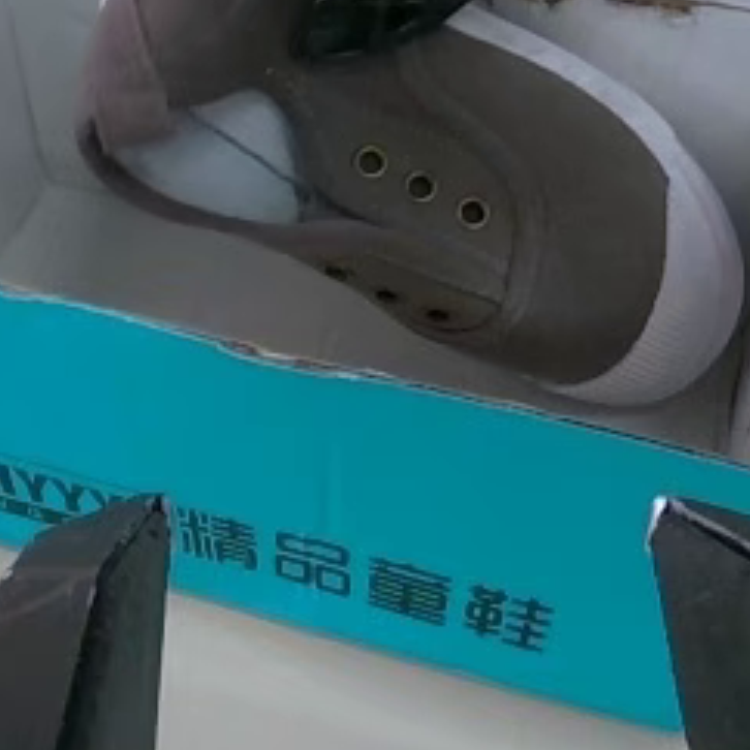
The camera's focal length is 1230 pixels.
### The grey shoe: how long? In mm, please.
Around 153 mm.

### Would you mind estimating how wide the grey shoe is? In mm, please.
Around 66 mm.

